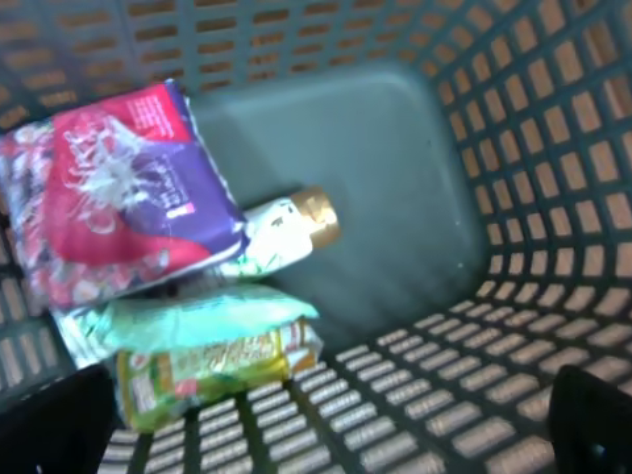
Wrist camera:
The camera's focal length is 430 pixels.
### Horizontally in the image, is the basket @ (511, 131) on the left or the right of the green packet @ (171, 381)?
Right.

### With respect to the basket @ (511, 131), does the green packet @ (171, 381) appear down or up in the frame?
Down.

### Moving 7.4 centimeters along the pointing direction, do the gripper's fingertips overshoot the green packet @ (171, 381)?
Nope.

